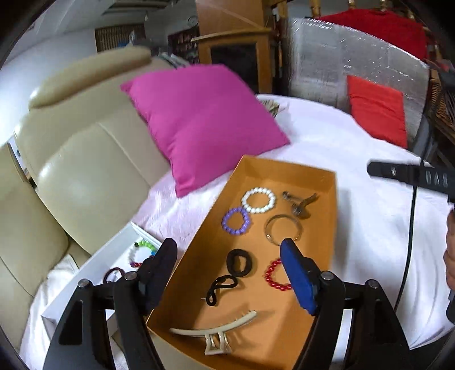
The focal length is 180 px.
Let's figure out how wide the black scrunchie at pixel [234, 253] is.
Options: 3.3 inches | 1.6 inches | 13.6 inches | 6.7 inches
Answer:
1.6 inches
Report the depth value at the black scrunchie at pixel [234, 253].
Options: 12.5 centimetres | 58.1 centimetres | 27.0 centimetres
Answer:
27.0 centimetres
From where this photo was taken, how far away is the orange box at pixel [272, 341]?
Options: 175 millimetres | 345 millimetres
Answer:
175 millimetres
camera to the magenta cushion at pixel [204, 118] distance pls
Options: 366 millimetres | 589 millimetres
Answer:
366 millimetres
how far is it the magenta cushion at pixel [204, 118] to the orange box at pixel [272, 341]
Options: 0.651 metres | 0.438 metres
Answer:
0.438 metres
